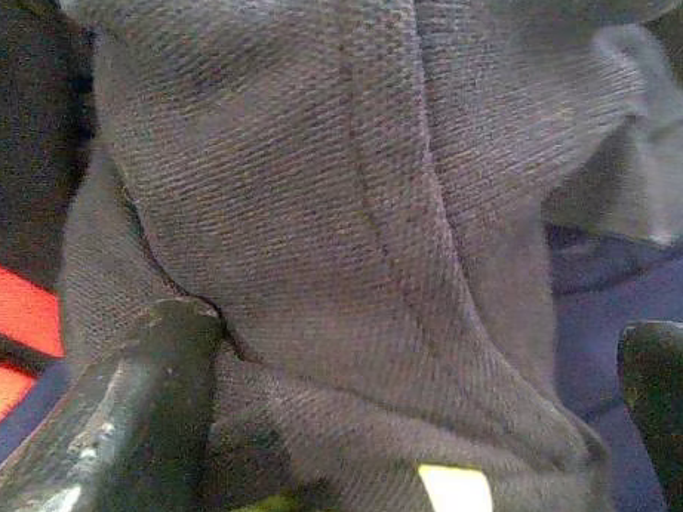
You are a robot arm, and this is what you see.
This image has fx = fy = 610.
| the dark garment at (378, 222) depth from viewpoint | 8.2 cm |
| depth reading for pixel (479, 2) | 7.3 cm |
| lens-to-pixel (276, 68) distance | 7.6 cm |
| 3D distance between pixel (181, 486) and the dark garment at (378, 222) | 4.3 cm |
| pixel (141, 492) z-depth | 6.6 cm |
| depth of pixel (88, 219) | 11.2 cm |
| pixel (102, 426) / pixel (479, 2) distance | 6.5 cm |
